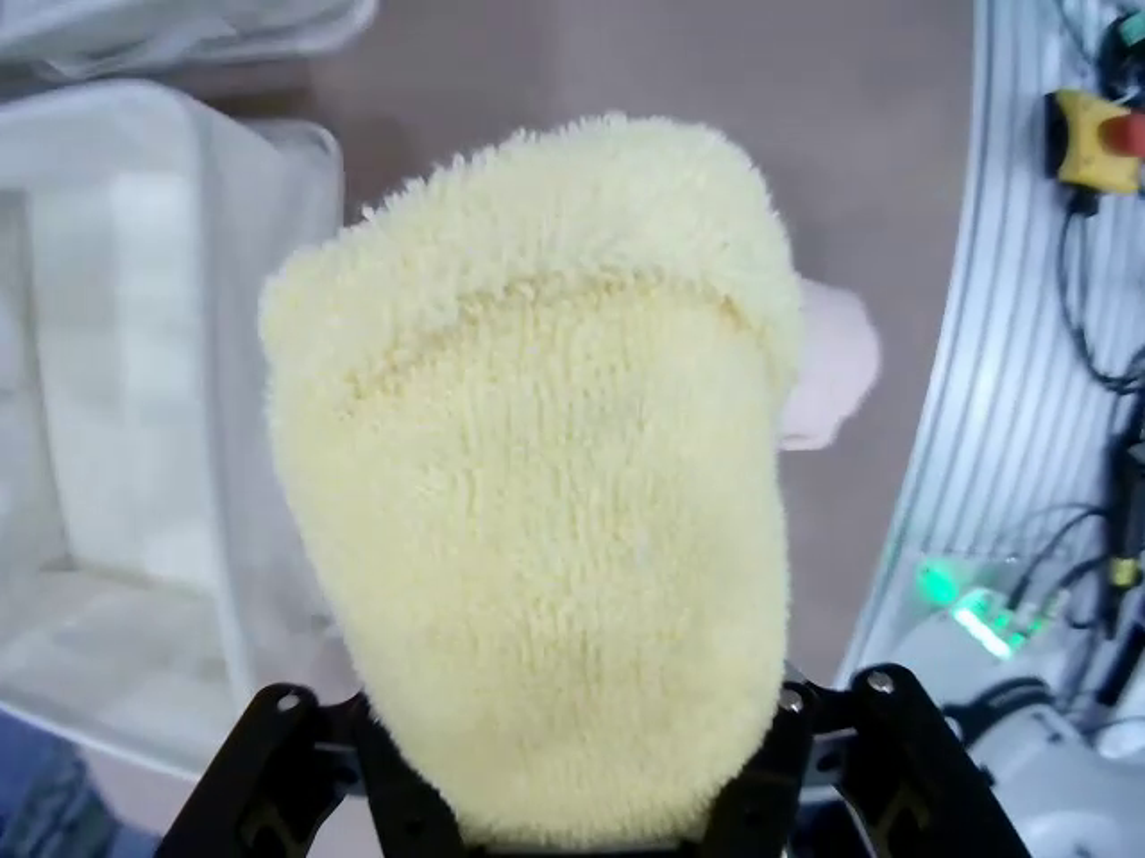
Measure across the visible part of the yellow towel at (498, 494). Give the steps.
Real size ~ 6.3 cm
Edges: (296, 515), (777, 467)
Size in pixels = sqrt((777 - 296)**2 + (515 - 467)**2) = 483 px
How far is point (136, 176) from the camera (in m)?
0.259
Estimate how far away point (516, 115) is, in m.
0.272
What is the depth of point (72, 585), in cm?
31.3
